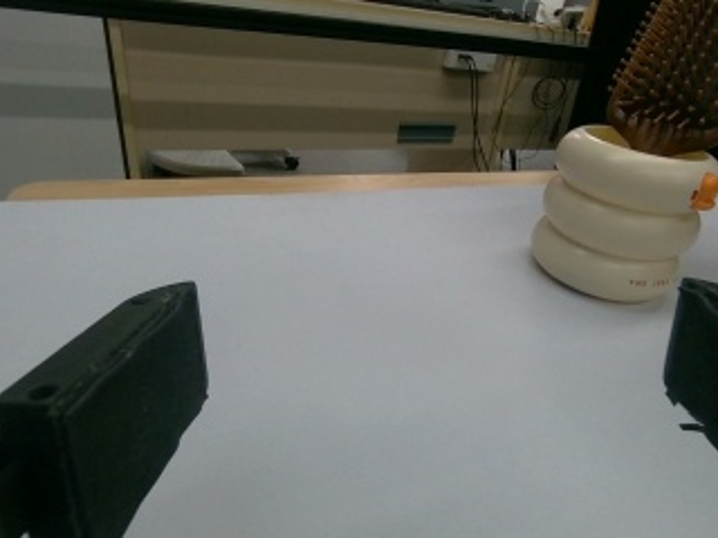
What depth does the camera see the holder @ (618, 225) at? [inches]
11.5 inches
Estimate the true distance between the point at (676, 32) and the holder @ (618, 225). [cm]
13.5 centimeters
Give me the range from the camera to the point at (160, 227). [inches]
13.7 inches
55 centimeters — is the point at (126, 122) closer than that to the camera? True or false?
false
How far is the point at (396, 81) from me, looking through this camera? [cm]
147.7 centimeters
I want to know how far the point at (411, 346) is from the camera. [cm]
26.0 centimeters
